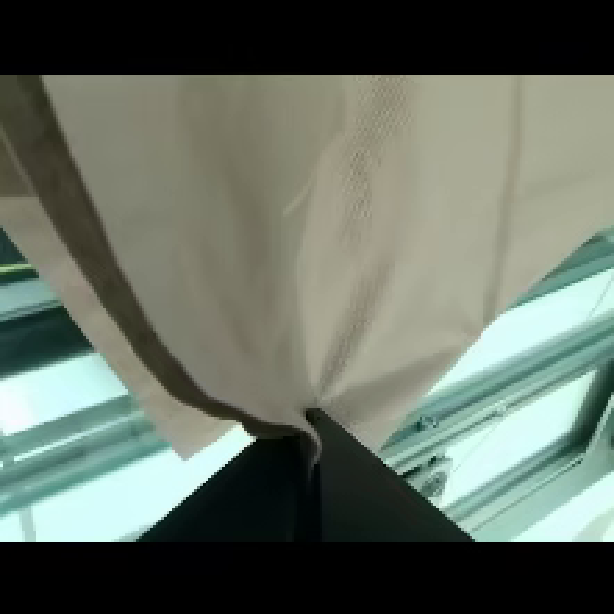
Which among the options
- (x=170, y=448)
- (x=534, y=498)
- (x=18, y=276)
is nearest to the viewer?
(x=18, y=276)

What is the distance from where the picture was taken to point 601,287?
1.366 feet

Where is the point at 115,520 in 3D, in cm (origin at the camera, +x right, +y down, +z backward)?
(-7.6, 8.5, -26.1)

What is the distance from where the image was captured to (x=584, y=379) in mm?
469

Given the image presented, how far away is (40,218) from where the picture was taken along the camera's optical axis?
17.8cm

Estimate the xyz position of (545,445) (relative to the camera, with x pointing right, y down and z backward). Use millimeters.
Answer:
(176, 103, -496)

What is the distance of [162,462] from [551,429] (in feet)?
1.06

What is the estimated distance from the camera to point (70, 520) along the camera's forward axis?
24.7cm

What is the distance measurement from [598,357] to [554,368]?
0.05 m

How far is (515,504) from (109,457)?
14.17 inches

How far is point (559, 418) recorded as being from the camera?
48.1 centimetres

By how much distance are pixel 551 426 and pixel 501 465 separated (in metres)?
0.05

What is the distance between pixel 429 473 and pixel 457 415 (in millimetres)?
45

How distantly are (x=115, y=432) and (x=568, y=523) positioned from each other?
0.47 m

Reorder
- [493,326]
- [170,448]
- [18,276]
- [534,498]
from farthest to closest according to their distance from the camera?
[534,498]
[493,326]
[170,448]
[18,276]

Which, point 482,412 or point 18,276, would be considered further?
point 482,412

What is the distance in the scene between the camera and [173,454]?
262 millimetres

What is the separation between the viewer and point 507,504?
1.628 feet

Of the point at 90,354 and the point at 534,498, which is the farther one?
the point at 534,498

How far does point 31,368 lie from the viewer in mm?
202

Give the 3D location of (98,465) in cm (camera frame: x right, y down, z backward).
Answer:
(-7.6, 5.8, -24.0)

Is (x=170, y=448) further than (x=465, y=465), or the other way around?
(x=465, y=465)

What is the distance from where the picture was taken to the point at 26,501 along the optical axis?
228mm
